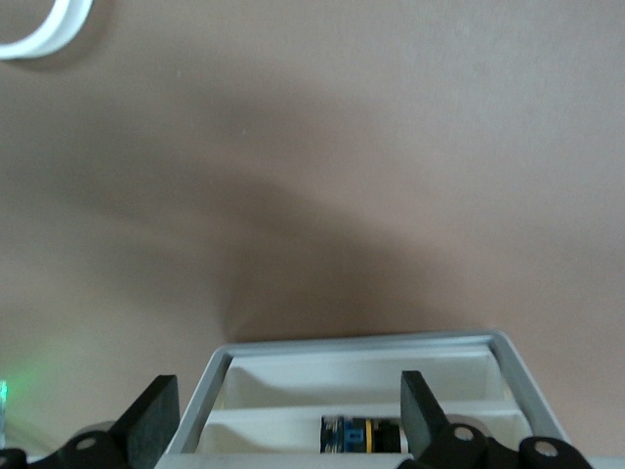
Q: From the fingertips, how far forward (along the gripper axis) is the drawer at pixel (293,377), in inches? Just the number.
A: 8
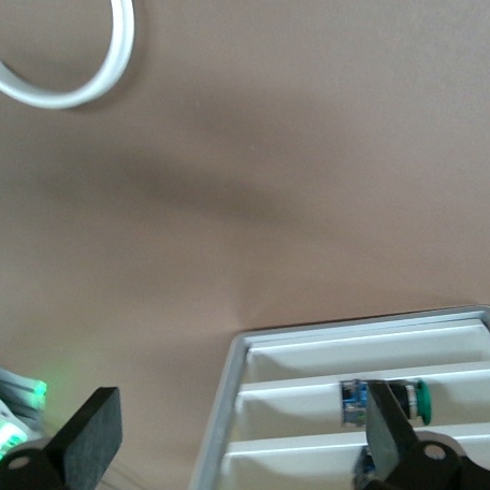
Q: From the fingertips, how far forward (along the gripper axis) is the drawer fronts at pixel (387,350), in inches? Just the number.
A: 11
